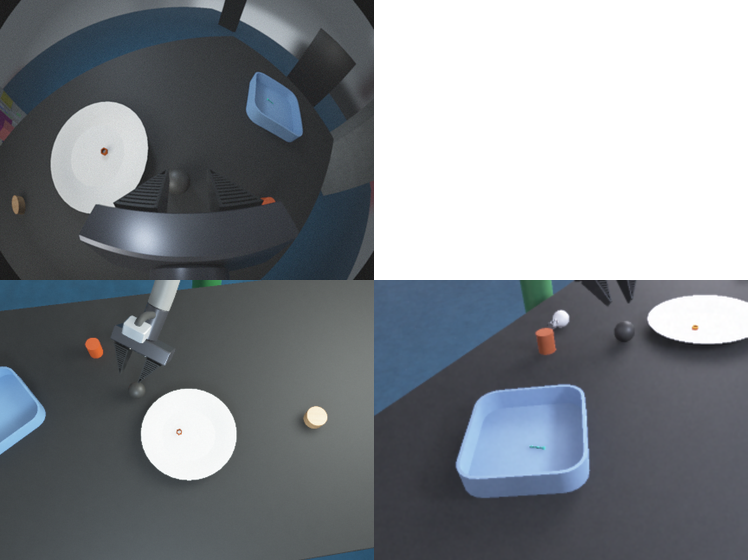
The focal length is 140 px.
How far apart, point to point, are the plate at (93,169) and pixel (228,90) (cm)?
They're about 34.5 cm apart.

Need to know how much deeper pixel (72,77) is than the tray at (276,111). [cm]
The gap is 79.1 cm.

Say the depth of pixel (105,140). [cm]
Around 21.9 cm.

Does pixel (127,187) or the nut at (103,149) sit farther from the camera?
I think the nut at (103,149).

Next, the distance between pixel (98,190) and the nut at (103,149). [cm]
They're about 7.1 cm apart.

